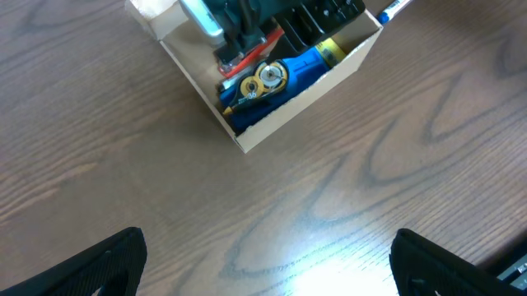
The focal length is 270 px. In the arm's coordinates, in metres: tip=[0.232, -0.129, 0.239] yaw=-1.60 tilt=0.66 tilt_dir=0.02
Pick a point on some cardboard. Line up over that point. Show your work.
Cardboard: pixel (179, 34)
Spot straight below the gripper: (271, 214)
Offset right in the image: about -0.101 m
Offset up in the image: about 0.196 m
Image right, in the arm's axes = (cos(yaw), sin(yaw)) = (cos(-1.60), sin(-1.60)) = (-0.029, -1.000)
Image up, in the arm's axes = (-sin(yaw), cos(yaw)) = (1.000, -0.029)
Move = offset right * image right + offset up * image up = -0.101 * (-0.029, -1.000) + 0.196 * (1.000, -0.029) = (0.199, 0.095) m
New position = tip + move = (0.232, -0.129) + (0.199, 0.095) = (0.431, -0.034) m
Distance to move = sqrt(0.199^2 + 0.095^2) = 0.221 m
Lined up before the move (within 0.02 m)? 0.221 >= 0.02, so no
